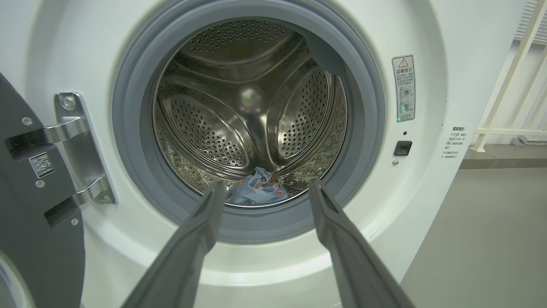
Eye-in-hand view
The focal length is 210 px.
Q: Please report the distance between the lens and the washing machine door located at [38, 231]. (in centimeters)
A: Roughly 17.4 centimeters.
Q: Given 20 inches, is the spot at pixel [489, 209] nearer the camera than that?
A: Nope.
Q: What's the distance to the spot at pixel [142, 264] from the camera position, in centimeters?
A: Roughly 29.5 centimeters.
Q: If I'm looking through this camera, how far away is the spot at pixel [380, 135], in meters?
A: Roughly 0.282 meters.
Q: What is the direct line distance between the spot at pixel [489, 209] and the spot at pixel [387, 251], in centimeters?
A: Roughly 93.0 centimeters.
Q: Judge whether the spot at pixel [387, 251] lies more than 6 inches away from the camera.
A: Yep.
